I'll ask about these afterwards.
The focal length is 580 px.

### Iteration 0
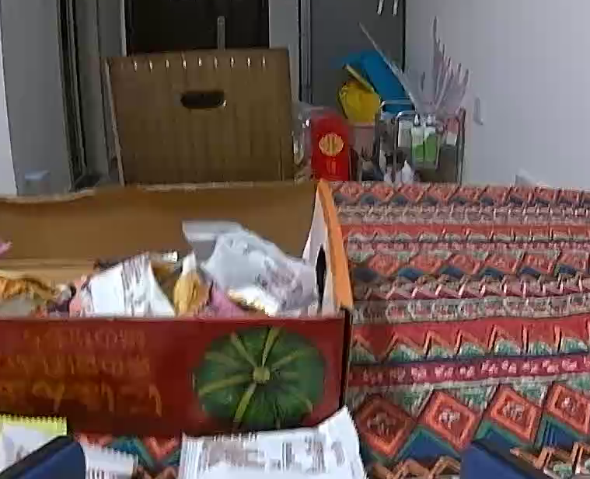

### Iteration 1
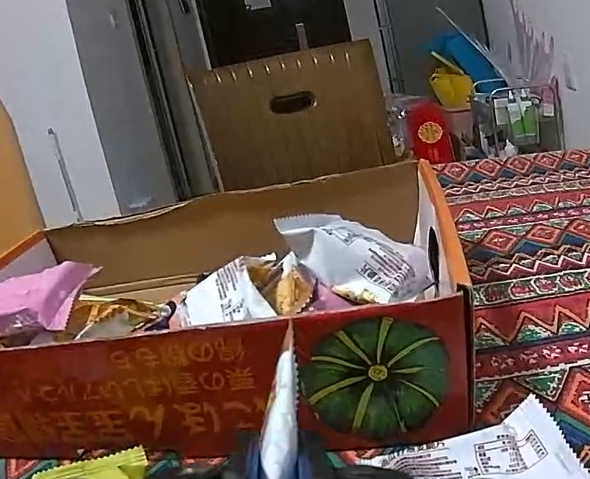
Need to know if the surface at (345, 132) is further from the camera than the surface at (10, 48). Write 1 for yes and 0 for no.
0
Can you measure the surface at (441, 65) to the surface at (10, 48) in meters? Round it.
2.14m.
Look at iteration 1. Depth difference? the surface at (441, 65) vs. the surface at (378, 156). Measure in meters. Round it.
1.50m.
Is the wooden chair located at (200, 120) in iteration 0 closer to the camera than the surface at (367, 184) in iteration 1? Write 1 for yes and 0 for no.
0
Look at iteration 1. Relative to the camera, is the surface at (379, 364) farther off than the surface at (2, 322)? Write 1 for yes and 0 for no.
0
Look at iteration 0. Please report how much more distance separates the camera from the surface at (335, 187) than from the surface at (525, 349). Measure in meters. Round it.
0.33m.
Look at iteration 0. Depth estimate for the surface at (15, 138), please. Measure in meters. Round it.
2.63m.
